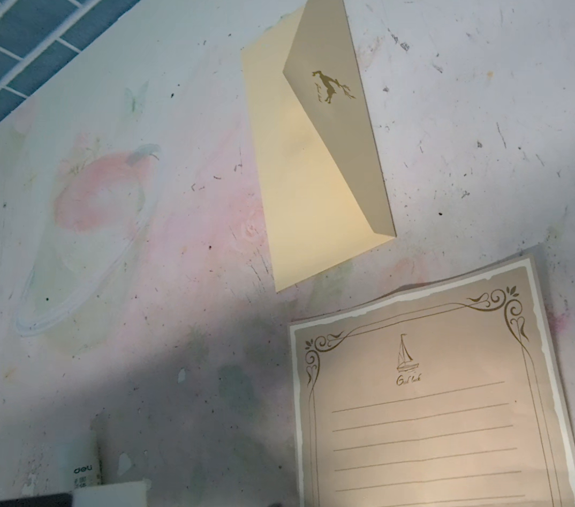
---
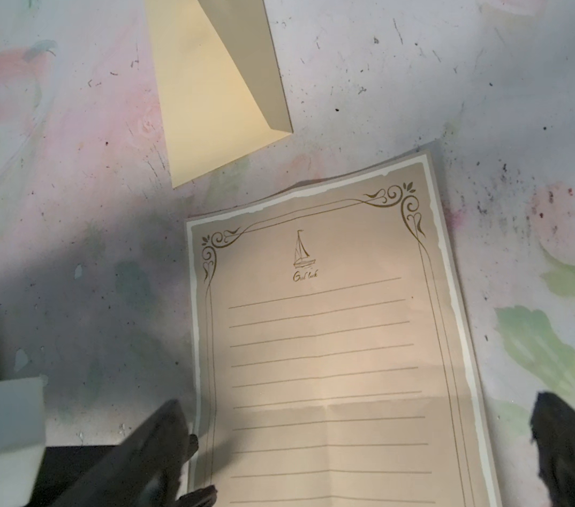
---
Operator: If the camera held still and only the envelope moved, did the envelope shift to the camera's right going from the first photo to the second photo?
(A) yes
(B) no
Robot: B
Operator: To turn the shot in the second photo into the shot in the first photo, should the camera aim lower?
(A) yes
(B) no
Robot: B
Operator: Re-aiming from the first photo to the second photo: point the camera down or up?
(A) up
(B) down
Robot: B
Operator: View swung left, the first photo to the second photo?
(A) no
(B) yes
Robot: A
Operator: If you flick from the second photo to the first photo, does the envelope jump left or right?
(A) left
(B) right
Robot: B
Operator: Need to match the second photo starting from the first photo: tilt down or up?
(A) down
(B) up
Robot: A
